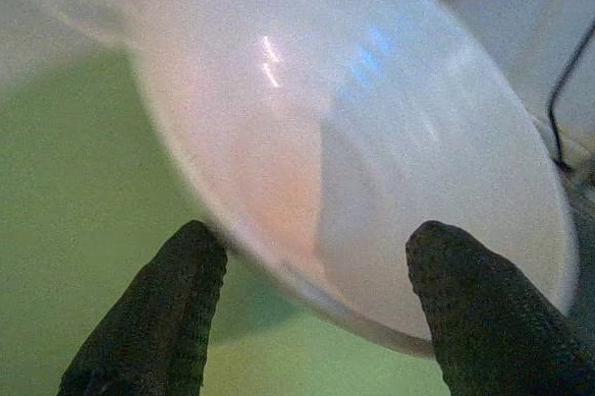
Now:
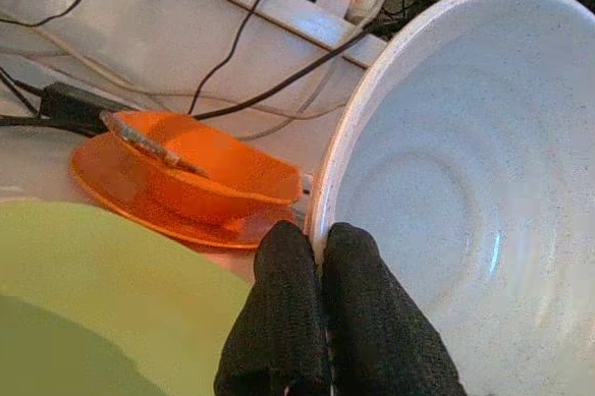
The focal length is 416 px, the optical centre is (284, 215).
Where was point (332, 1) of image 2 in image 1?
out of view
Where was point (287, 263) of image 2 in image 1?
on the gripper
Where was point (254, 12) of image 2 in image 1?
out of view
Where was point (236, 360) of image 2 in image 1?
on the gripper
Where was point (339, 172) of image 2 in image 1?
moved
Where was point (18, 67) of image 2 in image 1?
out of view
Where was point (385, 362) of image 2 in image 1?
on the gripper
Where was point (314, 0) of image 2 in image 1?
out of view
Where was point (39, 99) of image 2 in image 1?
out of view
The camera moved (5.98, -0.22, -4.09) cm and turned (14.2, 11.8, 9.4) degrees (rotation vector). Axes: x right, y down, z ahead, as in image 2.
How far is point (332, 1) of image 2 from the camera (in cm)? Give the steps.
In image 1: out of view, so can't triangulate
Depth ≈ 53.0 cm
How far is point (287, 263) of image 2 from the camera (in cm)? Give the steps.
In image 1: it moves with the camera, so can't triangulate
Depth ≈ 7.7 cm
